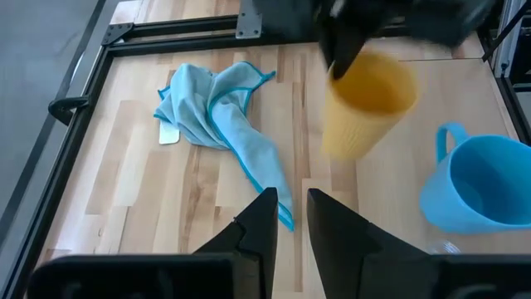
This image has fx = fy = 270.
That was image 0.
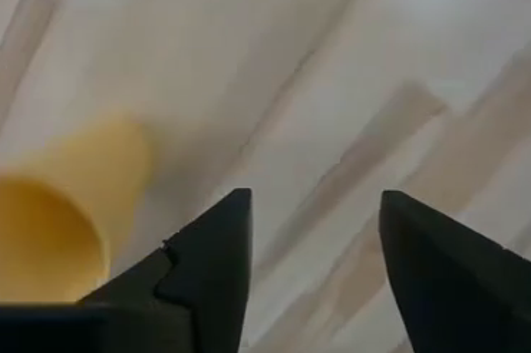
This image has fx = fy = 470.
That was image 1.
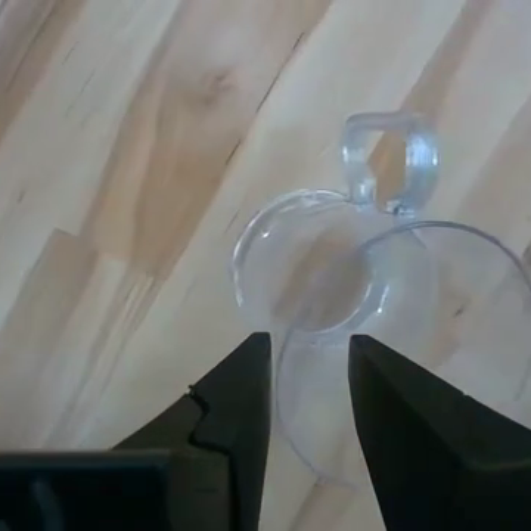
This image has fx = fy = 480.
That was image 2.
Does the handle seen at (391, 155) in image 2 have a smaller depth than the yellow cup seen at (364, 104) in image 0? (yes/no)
yes
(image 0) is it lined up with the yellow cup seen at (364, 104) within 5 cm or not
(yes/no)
no
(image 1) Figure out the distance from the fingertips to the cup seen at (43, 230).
21.2 cm
